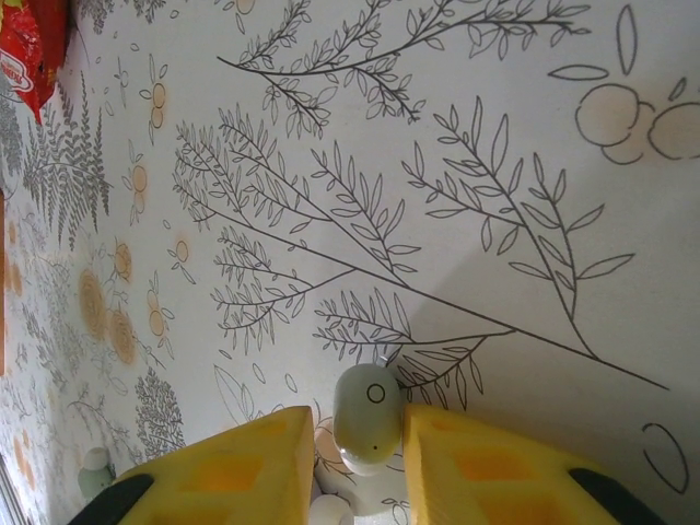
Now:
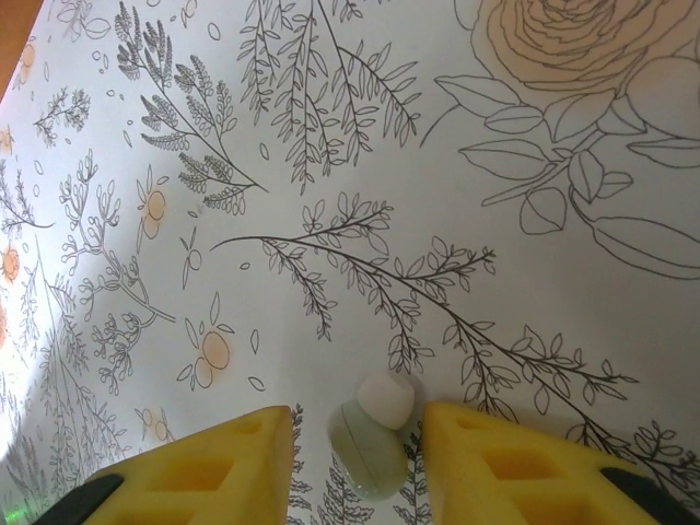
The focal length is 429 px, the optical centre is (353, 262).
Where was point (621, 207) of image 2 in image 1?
[112, 374]
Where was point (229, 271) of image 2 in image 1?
[71, 420]
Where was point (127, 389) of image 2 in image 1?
[67, 489]
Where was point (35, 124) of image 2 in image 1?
[15, 362]
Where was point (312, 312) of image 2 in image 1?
[88, 430]
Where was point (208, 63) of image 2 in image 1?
[46, 330]
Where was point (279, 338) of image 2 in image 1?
[86, 444]
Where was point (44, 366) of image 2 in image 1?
[46, 491]
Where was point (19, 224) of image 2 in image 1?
[23, 416]
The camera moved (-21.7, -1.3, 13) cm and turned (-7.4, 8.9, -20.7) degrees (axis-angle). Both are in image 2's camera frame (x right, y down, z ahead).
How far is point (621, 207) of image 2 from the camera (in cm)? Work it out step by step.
Same point in image 1: (112, 374)
Lens distortion: small
Without the rotation = (112, 374) rotated by (7.4, -8.9, 20.7) degrees = (3, 213)
Parallax in x = 3 - 621 = -618 px
Pixels from centre = 3 - 353 = -350 px
Depth = (focal length · move right - pixels from centre · move ahead) / parallax = (429 · (-21.7) - (-350) · 13) / (-618) = (-9309.3 - (-4550)) / (-618) = -4759.3 / (-618) = 7.7 cm
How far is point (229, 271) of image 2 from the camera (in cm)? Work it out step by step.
Same point in image 1: (71, 420)
Lens distortion: small
Without the rotation = (71, 420) rotated by (7.4, -8.9, 20.7) degrees = (-60, 245)
Parallax in x = -60 - 229 = -289 px
Pixels from centre = -60 - 353 = -413 px
Depth = (focal length · move right - pixels from centre · move ahead) / parallax = (429 · (-21.7) - (-413) · 13) / (-289) = (-9309.3 - (-5369)) / (-289) = -3940.3 / (-289) = 13.6 cm
